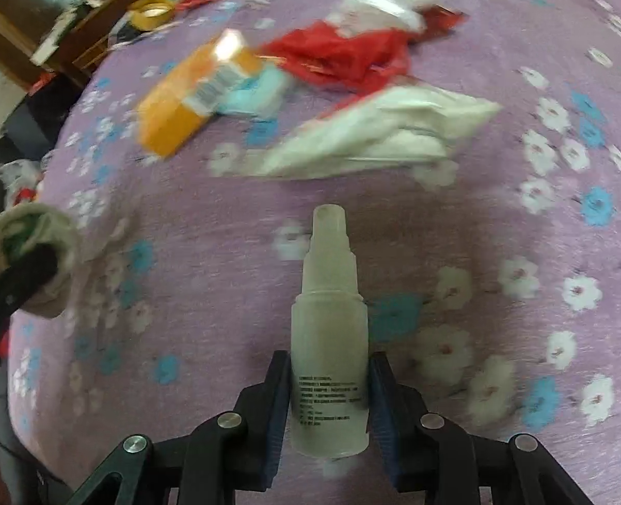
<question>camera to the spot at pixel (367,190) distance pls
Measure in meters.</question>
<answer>0.155 meters.</answer>
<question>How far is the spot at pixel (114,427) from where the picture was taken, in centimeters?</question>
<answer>16.2 centimeters.</answer>
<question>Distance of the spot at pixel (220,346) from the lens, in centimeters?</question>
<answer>15.5 centimeters.</answer>
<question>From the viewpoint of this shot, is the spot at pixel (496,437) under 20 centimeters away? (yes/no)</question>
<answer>Yes.</answer>
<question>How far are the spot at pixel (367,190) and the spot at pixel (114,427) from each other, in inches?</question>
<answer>8.7 inches.</answer>
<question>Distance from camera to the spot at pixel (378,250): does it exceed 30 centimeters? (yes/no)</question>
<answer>No.</answer>
